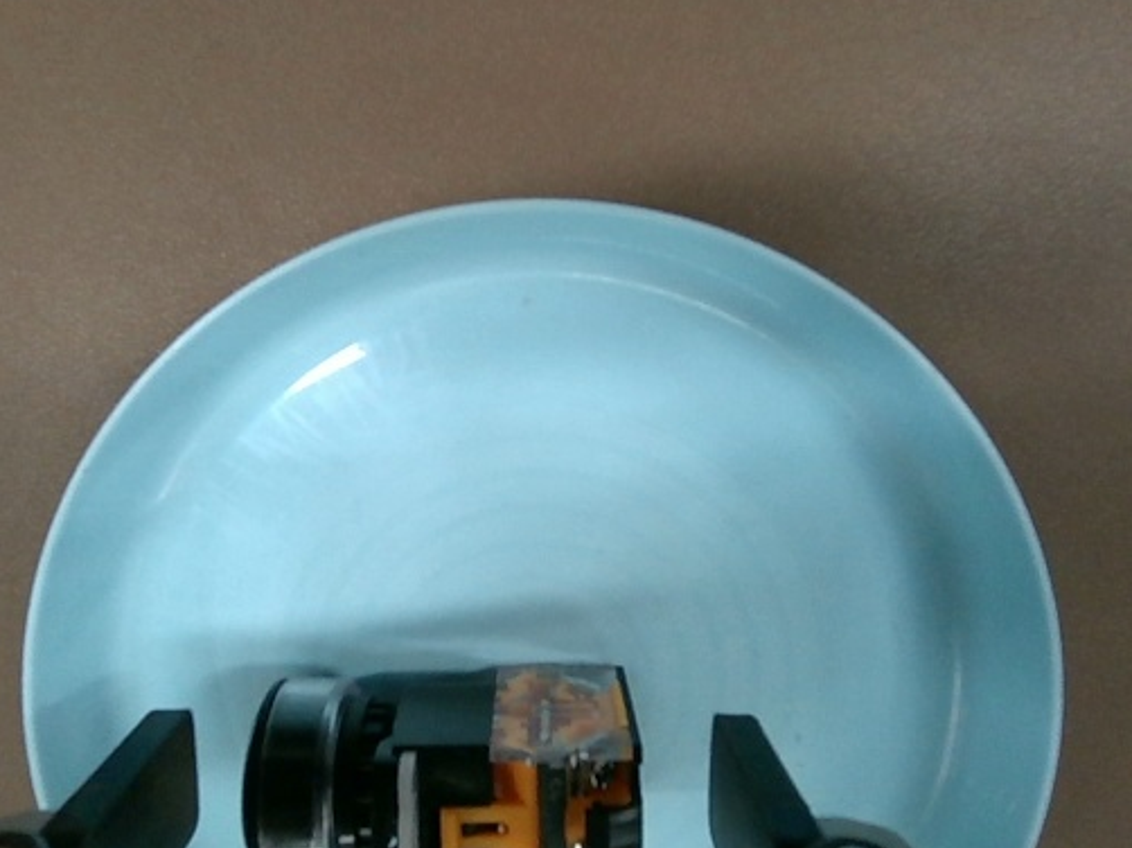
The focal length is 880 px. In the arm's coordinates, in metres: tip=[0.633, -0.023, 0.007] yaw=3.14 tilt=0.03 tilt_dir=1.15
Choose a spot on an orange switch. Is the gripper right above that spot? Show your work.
Orange switch: pixel (449, 788)
Where the gripper would land: (452, 761)
Error right in the picture ≈ 0.002 m
Error up in the picture ≈ 0.007 m (measured in the arm's xy plane; from this camera angle, the point appears below the landing spot)
Picture right, in the arm's axes = (cos(yaw), sin(yaw)) = (cos(3.14), sin(3.14)) = (-1.000, 0.002)
Picture up, in the arm's axes = (-sin(yaw), cos(yaw)) = (-0.002, -1.000)
Move = error right * picture right + error up * picture up = 0.002 * (-1.000, 0.002) + 0.007 * (-0.002, -1.000) = (-0.002, -0.007) m
Target = tip + move = (0.633, -0.023) + (-0.002, -0.007) = (0.631, -0.030) m
Length of the move = sqrt((-0.002)^2 + (-0.007)^2) = 0.007 m
Lined up (within 0.02 m)? 0.007 < 0.02, so yes
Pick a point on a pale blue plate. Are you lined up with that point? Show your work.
Pale blue plate: pixel (544, 445)
Where the gripper would land: (452, 761)
Error right in the picture ≈ 0.019 m
Error up in the picture ≈ 0.059 m
Picture right, in the arm's axes = (cos(yaw), sin(yaw)) = (cos(3.14), sin(3.14)) = (-1.000, 0.002)
Picture up, in the arm's axes = (-sin(yaw), cos(yaw)) = (-0.002, -1.000)
Move = error right * picture right + error up * picture up = 0.019 * (-1.000, 0.002) + 0.059 * (-0.002, -1.000) = (-0.019, -0.059) m
Target = tip + move = (0.633, -0.023) + (-0.019, -0.059) = (0.614, -0.082) m
Length of the move = sqrt((-0.019)^2 + (-0.059)^2) = 0.062 m
Lined up (within 0.02 m)? 0.062 >= 0.02, so no
